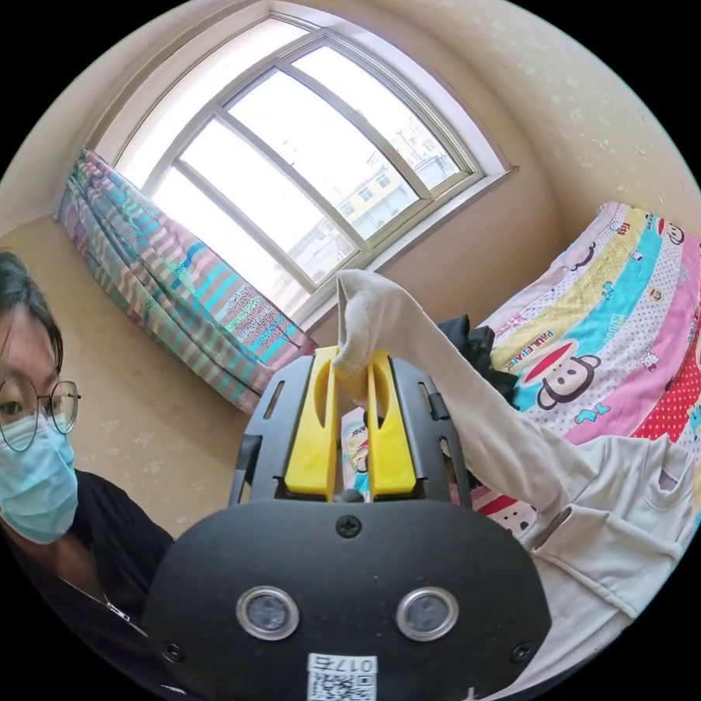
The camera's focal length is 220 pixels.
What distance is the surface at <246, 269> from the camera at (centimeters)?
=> 115.8 centimeters
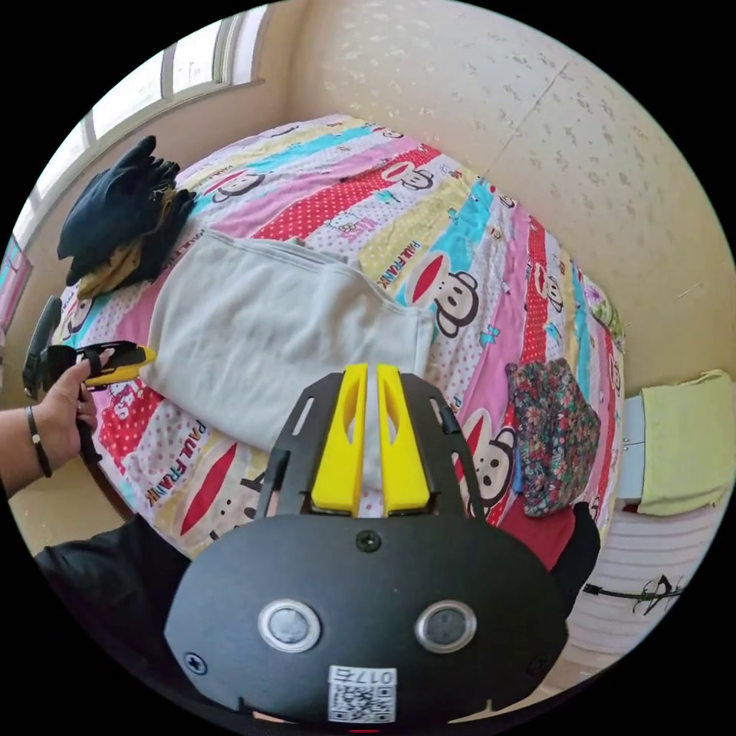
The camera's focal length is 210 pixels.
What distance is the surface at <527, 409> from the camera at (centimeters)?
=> 36.2 centimeters
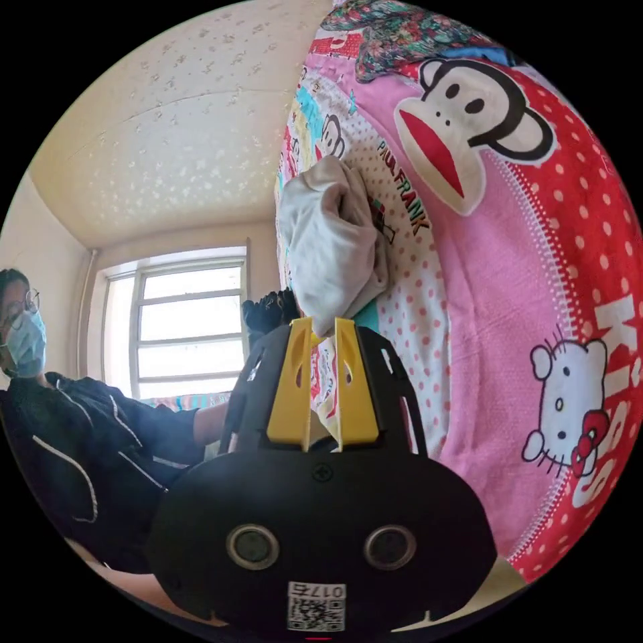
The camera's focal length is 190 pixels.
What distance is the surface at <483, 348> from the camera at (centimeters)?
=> 11.3 centimeters
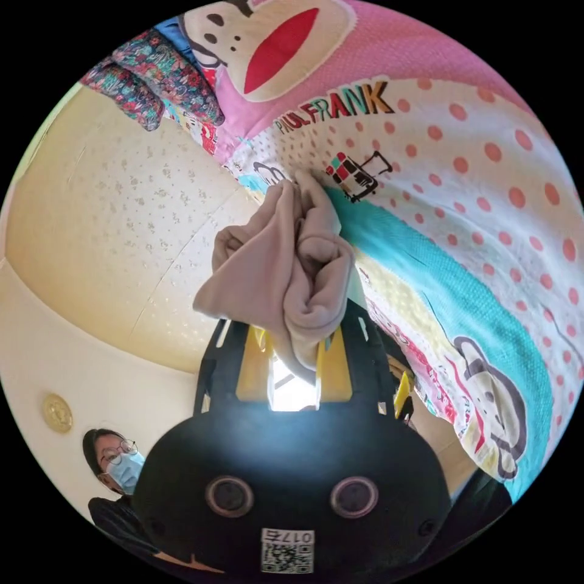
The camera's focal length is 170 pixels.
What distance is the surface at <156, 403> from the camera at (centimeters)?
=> 139.1 centimeters
